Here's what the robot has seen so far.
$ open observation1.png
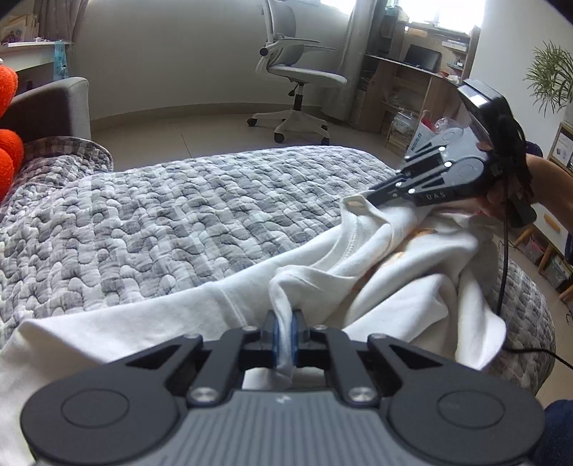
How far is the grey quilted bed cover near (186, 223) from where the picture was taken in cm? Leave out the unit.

24.1

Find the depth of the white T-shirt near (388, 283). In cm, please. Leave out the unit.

17.6

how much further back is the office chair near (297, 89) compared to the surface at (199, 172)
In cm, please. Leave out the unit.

126.3

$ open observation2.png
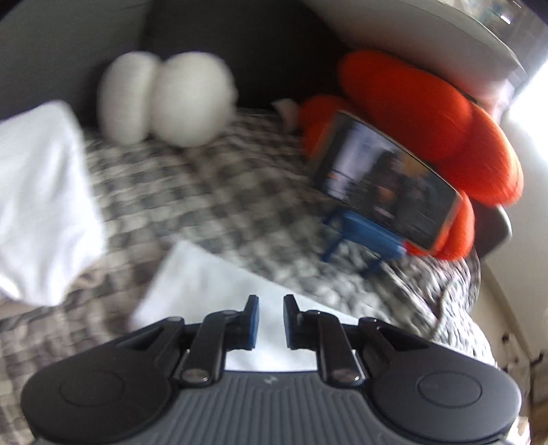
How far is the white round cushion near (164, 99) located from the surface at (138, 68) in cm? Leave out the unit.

5.1

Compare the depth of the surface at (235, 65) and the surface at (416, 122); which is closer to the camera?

surface at (416, 122)

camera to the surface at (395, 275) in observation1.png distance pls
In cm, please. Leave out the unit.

17.8

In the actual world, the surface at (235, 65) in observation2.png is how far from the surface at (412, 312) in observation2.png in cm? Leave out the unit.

42.4

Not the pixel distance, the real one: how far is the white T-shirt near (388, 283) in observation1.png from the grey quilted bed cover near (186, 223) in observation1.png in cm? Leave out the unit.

18.3

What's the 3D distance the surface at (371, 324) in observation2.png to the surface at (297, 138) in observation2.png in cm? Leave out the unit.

38.5

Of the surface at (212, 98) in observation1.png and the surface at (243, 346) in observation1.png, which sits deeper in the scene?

surface at (212, 98) in observation1.png

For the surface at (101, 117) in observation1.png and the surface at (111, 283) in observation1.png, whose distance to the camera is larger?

surface at (101, 117) in observation1.png

